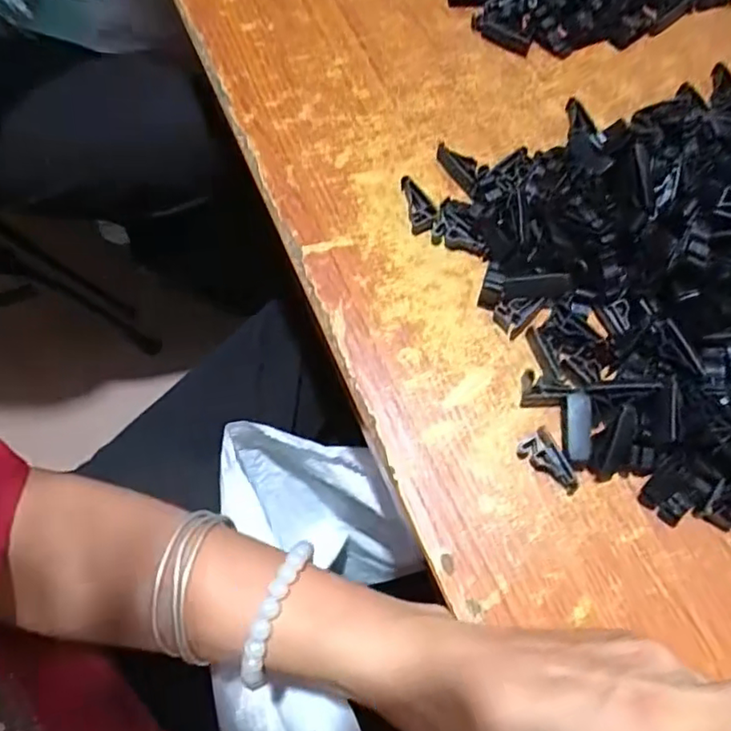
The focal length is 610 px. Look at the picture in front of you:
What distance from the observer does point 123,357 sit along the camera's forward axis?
872 mm

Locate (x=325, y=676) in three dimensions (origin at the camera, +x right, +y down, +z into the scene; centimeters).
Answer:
(-1.4, 11.3, 22.2)

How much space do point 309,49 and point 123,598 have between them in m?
0.307

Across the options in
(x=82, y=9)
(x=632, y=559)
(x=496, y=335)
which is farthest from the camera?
(x=82, y=9)

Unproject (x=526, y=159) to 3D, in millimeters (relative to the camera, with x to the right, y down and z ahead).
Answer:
(85, -109, 323)

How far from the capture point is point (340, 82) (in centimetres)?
35.0

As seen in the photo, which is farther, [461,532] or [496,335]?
[496,335]

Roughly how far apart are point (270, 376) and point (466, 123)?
0.804ft

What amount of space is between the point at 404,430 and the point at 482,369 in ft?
0.158

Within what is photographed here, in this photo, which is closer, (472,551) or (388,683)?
(388,683)

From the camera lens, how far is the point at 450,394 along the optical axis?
0.288m

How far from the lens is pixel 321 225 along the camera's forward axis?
1.049 ft

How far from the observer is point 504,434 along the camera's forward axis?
282 millimetres

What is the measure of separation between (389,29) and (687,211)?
0.674 feet

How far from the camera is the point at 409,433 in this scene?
0.926ft

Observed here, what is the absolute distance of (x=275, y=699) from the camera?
0.986 ft

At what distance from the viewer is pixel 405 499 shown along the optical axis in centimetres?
27.5

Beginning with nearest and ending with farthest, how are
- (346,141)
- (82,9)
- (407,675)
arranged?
(407,675), (346,141), (82,9)

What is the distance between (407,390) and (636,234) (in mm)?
127

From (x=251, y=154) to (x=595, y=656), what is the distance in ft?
0.938

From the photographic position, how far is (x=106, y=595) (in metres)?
0.235

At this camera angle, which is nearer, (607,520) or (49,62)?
(607,520)

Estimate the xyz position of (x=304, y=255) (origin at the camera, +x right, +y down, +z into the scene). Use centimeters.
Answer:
(-3.1, -5.7, 31.2)
